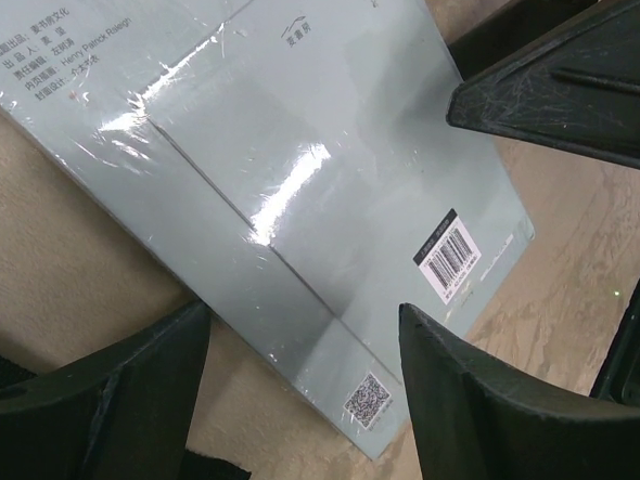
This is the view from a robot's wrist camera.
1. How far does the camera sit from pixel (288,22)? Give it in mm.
143
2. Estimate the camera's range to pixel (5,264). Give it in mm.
131
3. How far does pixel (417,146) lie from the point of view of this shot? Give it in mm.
179
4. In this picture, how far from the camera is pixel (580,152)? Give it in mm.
142
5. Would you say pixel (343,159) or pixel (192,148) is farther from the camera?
pixel (343,159)
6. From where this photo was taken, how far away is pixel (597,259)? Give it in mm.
329
